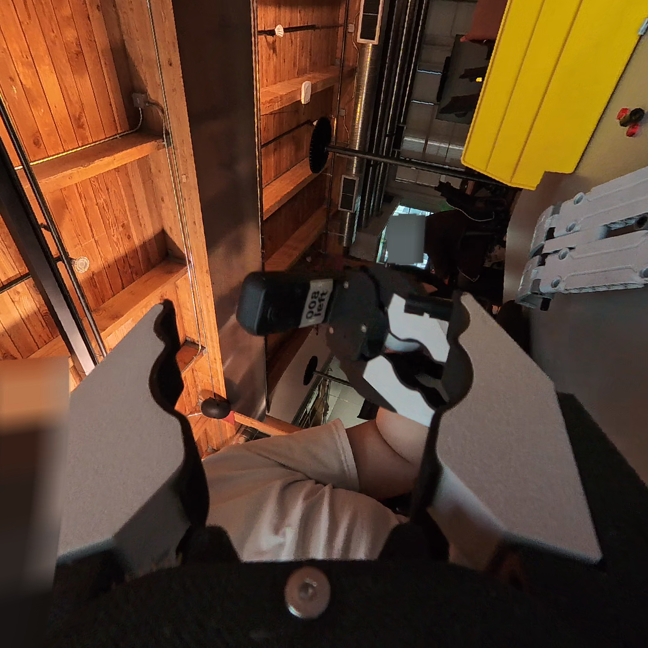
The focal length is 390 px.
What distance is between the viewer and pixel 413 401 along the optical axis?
246 millimetres

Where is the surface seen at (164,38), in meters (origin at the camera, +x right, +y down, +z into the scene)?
(-1.151, -2.063, 2.751)

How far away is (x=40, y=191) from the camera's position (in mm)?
2163

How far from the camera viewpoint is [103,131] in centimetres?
294.0

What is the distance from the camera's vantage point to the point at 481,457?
0.240 feet

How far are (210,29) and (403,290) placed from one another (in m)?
3.191

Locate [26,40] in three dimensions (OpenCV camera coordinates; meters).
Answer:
(-1.790, -1.701, 2.272)

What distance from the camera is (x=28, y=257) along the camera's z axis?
7.393ft

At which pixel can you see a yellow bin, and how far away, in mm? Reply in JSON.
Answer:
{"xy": [576, 13], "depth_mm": 300}

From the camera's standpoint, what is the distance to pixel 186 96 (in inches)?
116.34

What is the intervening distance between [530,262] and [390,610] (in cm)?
24.1

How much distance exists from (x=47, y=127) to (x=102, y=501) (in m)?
3.348

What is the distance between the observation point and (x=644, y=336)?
171 millimetres

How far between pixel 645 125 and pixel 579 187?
0.314 feet

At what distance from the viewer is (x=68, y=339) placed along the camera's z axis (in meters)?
2.695
